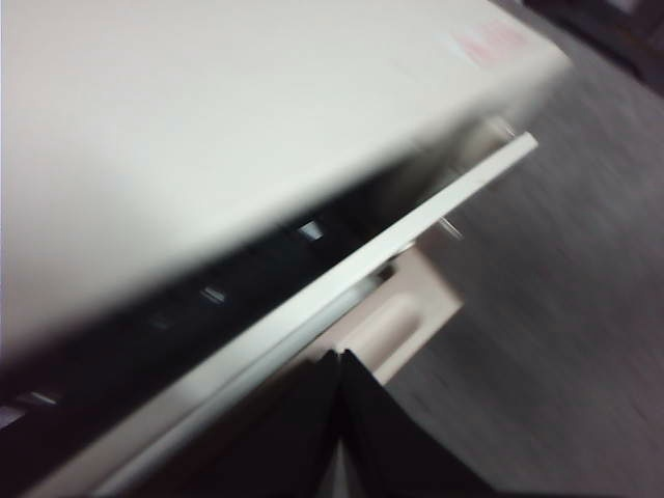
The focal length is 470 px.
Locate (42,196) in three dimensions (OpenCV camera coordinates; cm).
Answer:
(-6.8, -1.2, 10.7)

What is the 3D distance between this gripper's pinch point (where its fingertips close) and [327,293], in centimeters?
2.0

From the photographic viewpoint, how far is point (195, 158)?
125mm

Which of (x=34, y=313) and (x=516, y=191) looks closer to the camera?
(x=34, y=313)

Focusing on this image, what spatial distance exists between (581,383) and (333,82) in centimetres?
32.4

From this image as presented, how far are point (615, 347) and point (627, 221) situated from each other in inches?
6.43

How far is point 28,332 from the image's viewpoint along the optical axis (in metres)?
0.096

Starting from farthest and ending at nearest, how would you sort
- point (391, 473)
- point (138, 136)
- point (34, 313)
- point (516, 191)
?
point (516, 191) > point (138, 136) > point (34, 313) > point (391, 473)

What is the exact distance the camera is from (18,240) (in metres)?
0.100

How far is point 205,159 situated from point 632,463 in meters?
0.373

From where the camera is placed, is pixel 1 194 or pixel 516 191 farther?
pixel 516 191

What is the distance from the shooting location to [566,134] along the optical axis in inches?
21.98

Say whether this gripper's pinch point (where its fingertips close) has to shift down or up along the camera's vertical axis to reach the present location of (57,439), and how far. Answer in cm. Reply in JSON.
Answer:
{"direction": "down", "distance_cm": 3.2}

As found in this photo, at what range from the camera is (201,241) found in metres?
0.118

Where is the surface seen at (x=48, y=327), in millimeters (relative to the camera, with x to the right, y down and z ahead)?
(-60, 16, 98)

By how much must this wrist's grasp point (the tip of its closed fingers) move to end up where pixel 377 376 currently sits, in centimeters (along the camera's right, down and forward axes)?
(1.3, 1.8, 5.3)

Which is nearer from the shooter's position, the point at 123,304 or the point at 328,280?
the point at 123,304

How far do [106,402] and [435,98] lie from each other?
0.156 m

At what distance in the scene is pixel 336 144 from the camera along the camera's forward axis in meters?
0.141

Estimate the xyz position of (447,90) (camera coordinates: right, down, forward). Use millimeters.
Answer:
(39, -58, 171)

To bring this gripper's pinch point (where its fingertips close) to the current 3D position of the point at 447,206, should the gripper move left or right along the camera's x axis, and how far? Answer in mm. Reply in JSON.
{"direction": "right", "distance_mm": 36}

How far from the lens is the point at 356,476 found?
0.281 ft

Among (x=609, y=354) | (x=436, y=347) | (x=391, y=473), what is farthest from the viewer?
(x=609, y=354)

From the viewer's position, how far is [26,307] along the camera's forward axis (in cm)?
9.5

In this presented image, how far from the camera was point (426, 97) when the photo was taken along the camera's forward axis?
6.51 inches

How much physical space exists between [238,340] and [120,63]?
0.089m

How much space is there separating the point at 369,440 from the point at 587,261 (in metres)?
0.432
